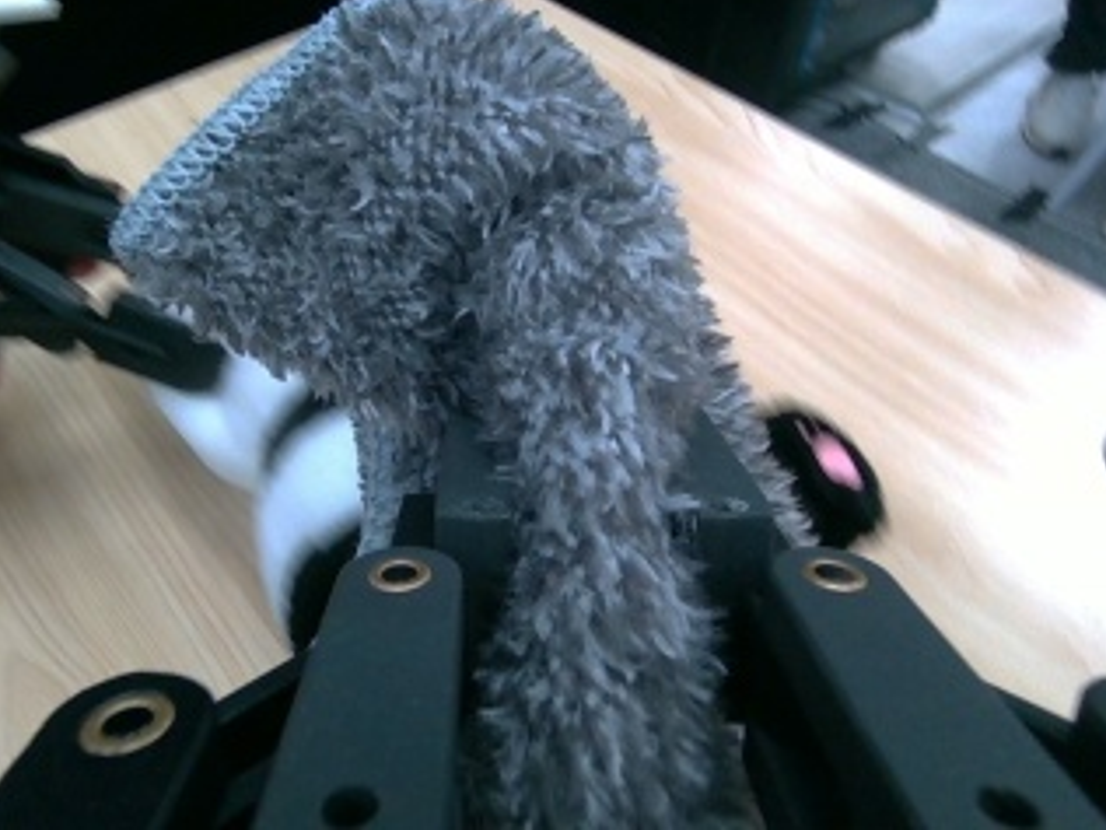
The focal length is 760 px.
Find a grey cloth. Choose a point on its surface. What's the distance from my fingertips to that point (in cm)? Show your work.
Where the fingertips would meet: at (569, 453), depth ≈ 11.2 cm
Grey cloth: at (470, 267), depth ≈ 9.7 cm
Ahead = object depth - fingertip depth = 9.7 - 11.2 = -1.5 cm
Right of the fingertips ≈ -1.4 cm
Down from the fingertips ≈ -2.5 cm
Total distance = √(ahead² + right² + down²) = √((-1.5)² + (-1.4)² + (-2.5)²) = 3.2 cm
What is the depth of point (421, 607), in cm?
6.6
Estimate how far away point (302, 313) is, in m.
0.104
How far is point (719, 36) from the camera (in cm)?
142.7
